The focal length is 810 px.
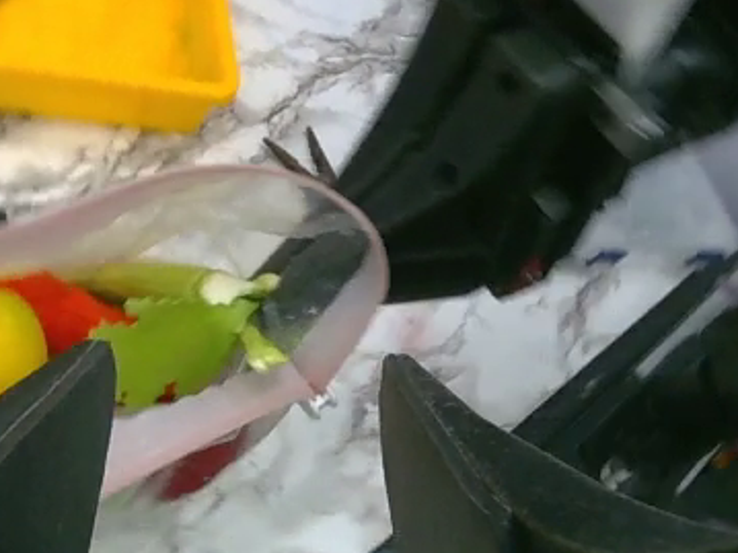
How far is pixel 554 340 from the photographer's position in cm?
66.4

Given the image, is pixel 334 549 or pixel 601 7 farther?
pixel 334 549

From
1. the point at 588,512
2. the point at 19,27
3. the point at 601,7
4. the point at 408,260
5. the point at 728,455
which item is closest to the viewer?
the point at 588,512

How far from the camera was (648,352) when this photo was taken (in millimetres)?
705

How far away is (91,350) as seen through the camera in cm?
13.6

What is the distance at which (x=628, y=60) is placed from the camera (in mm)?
215

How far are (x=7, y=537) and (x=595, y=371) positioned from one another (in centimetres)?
62.1

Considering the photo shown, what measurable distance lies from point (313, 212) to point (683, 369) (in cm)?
48.2

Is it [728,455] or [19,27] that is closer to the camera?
[19,27]

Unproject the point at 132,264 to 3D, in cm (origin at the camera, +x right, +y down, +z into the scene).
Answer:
(-8.3, -0.4, 27.6)

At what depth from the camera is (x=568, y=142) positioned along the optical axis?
23.4cm

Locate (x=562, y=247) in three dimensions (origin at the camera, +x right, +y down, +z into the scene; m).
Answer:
(0.061, -0.009, 0.264)

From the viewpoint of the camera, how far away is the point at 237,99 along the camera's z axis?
0.637 meters

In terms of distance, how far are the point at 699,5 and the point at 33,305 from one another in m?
0.248

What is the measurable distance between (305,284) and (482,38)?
88 millimetres

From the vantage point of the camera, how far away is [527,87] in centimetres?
21.1

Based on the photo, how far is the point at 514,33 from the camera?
0.218 m

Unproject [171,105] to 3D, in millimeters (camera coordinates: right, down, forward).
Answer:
(-139, -120, 552)

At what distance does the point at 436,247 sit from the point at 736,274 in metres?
0.645

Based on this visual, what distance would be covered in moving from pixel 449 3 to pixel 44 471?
0.172 m

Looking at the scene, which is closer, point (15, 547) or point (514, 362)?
point (15, 547)

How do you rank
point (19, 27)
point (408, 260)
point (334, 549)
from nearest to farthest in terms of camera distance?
1. point (408, 260)
2. point (334, 549)
3. point (19, 27)

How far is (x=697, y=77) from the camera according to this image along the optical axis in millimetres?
253
